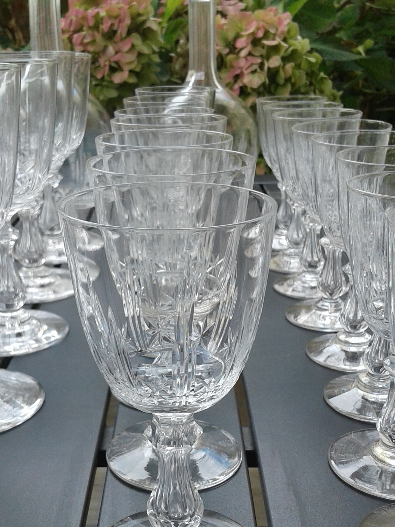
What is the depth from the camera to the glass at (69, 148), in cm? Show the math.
Opposite edges: (76, 52), (51, 264)
Actual size across the line of sight ≈ 19.4 cm
Size in pixels = √((76 - 51)² + (264 - 52)²) = 213 px
Focal length ≈ 640 px
Depth = focal length · actual size / size in pixels = 640 · 19.4 / 213 = 58.3 cm
